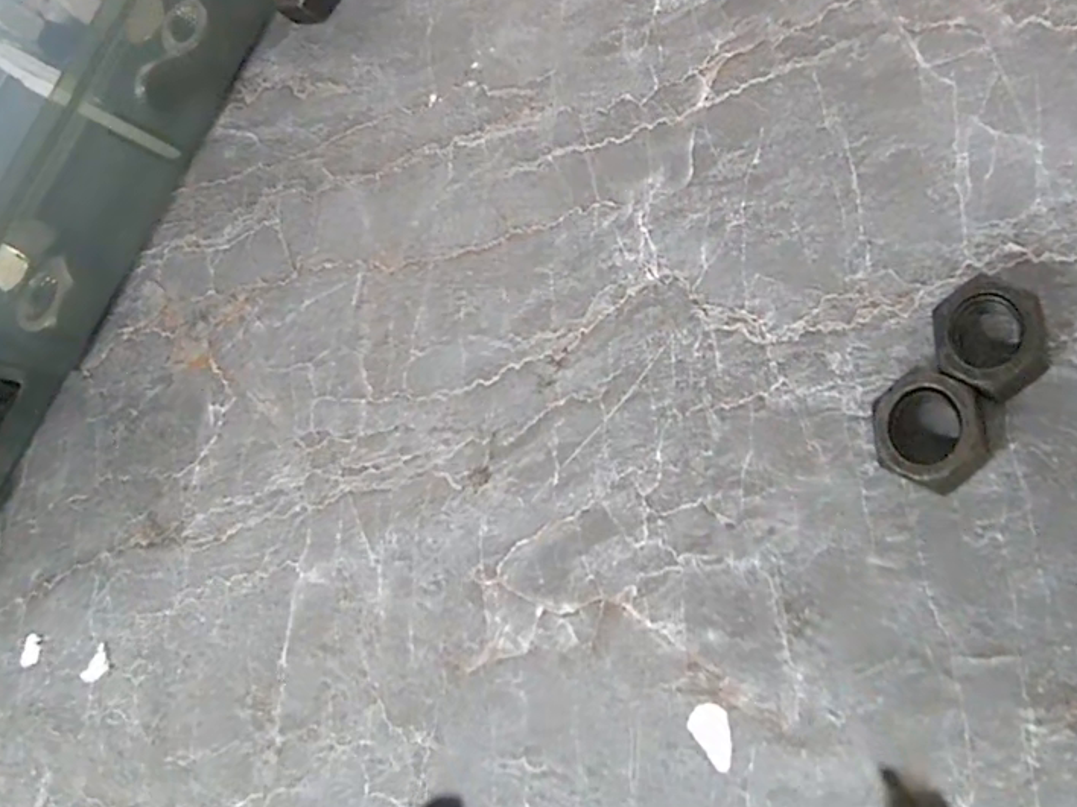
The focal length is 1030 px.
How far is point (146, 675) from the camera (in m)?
0.28
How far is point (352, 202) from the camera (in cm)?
30.4
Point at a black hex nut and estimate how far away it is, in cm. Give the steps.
Position in the image: (986, 327)
Edge pixels: (983, 275), (999, 401)
Apparent size = sqrt((999 - 983)**2 + (401 - 275)**2) = 127 px
Real size ~ 2.4 cm
Depth = focal length * real size / apparent size = 1030 * 2.4 / 127 = 19.5 cm
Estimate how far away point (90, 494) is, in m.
0.32
